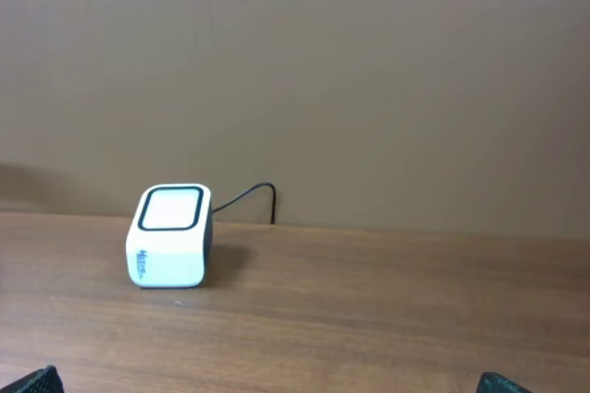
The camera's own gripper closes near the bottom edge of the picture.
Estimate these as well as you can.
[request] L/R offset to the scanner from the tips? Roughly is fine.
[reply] Maybe 112 mm left.
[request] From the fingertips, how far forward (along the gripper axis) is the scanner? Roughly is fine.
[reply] Around 368 mm forward.
